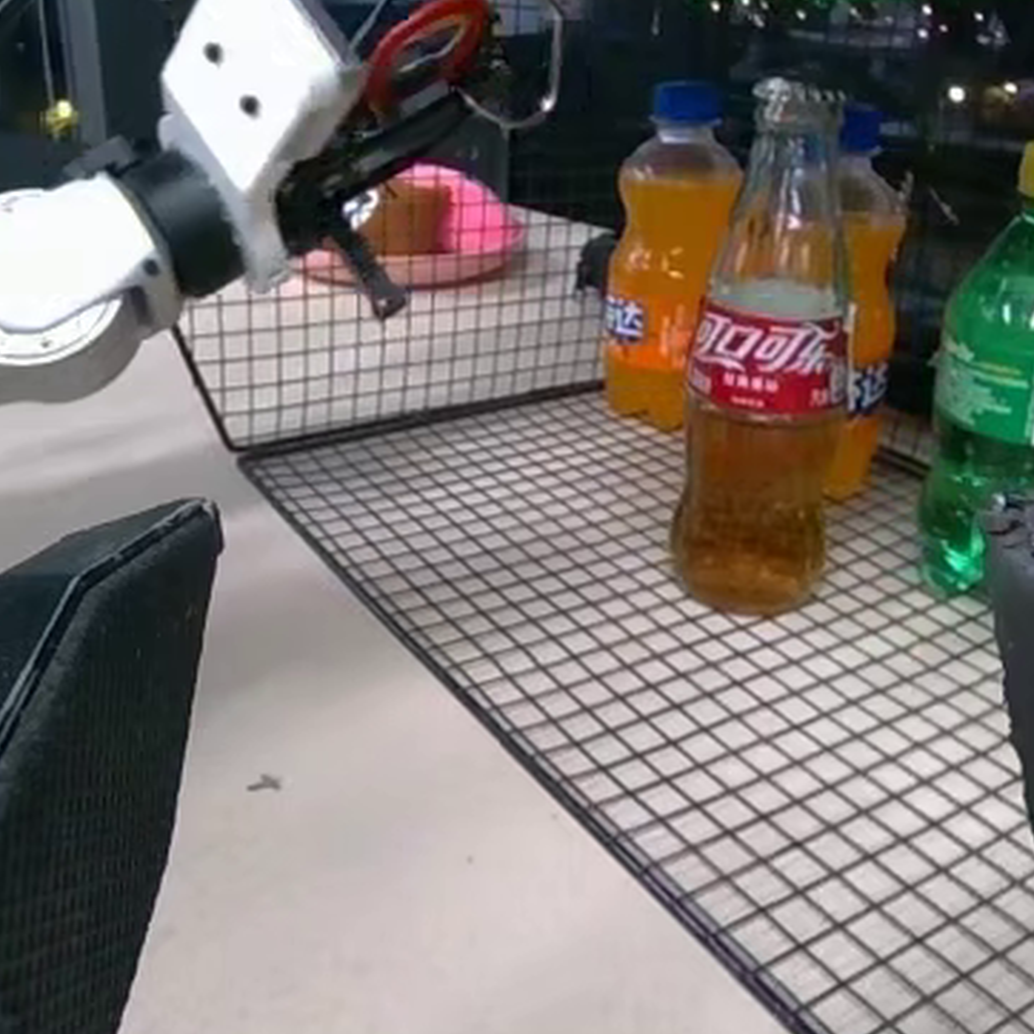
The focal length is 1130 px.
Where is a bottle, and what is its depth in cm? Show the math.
Position in the image: (764, 418)
Opposite edges: (746, 613), (795, 87)
Size in pixels = √((795 - 746)² + (613 - 87)²) = 528 px
Physical size ≈ 17.4 cm
Depth = focal length × physical size / size in pixels = 1130 × 17.4 / 528 = 37.2 cm
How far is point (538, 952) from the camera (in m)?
0.255
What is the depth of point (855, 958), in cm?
25.4
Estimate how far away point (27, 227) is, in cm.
32.4
